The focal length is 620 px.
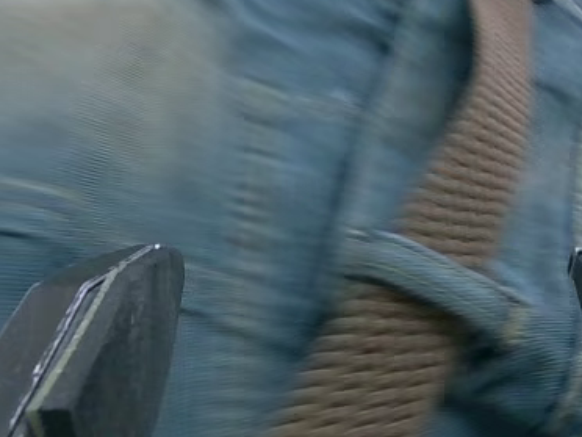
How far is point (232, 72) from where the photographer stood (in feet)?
0.638

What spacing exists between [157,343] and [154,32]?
134 millimetres

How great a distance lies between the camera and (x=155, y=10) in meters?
0.203

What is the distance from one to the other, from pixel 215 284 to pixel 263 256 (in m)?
0.015

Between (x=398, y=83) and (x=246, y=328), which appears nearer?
(x=246, y=328)

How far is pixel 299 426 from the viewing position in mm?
131

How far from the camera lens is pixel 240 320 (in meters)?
0.144

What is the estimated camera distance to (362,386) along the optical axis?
0.136 meters

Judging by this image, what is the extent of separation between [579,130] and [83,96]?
0.546ft

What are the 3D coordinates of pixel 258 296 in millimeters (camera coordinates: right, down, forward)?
(-8, 19, 149)

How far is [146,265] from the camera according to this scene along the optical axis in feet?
0.280

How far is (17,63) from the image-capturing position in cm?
17.5

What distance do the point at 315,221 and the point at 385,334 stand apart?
0.038 meters

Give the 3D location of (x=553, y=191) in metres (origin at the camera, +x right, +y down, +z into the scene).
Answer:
(0.085, -0.009, 0.193)

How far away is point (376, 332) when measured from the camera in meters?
0.143

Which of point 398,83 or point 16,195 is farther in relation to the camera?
point 398,83

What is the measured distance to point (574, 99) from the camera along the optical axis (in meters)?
0.224

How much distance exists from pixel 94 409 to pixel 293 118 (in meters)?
0.135

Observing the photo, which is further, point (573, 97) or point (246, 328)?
point (573, 97)

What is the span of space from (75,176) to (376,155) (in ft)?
0.276

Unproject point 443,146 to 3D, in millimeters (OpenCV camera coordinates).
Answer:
(45, -21, 180)
